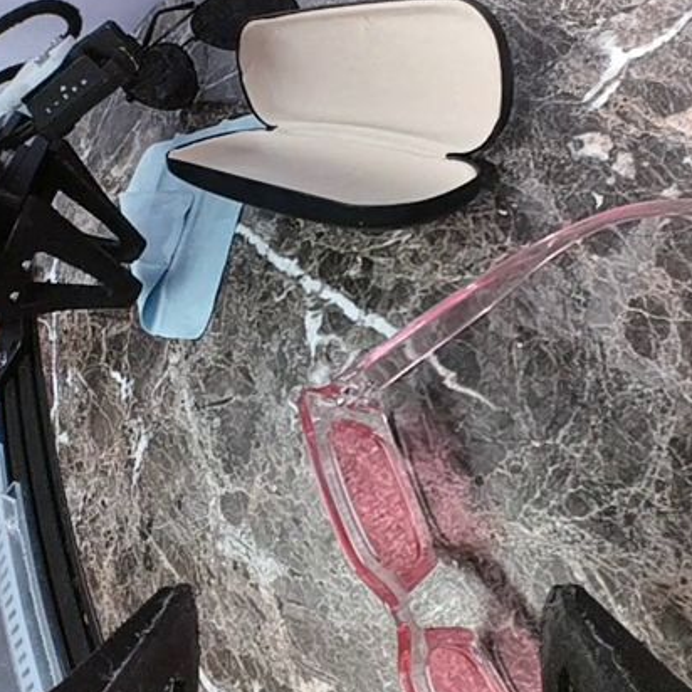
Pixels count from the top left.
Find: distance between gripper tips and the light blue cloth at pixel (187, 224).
It's 26.6 centimeters.

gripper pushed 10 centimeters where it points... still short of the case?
Yes.

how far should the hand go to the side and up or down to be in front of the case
Move 0.3 centimeters to the right and 7.5 centimeters up to align with the case.

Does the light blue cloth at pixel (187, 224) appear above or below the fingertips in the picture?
The light blue cloth at pixel (187, 224) appears above the fingertips in the picture.

